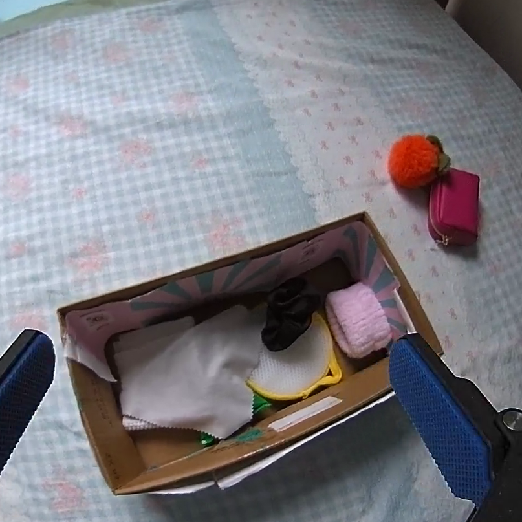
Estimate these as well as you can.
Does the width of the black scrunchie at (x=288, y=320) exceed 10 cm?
No.
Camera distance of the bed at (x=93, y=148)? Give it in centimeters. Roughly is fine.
53 cm.
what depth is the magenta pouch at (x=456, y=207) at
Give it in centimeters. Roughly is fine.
46 cm.
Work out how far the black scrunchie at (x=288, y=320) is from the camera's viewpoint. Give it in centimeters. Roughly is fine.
38 cm.
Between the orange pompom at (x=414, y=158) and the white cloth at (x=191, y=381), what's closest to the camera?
The white cloth.
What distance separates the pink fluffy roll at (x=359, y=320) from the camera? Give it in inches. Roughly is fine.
15 in.
